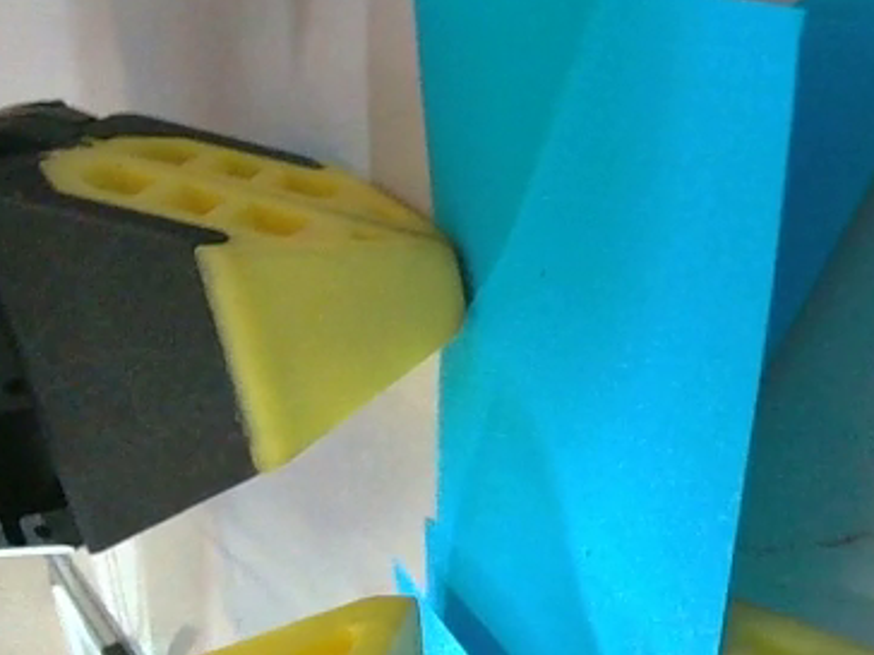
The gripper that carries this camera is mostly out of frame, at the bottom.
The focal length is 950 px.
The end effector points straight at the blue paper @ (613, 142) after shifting 7 mm to the right and 40 mm up.
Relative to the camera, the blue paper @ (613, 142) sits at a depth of 107 mm.
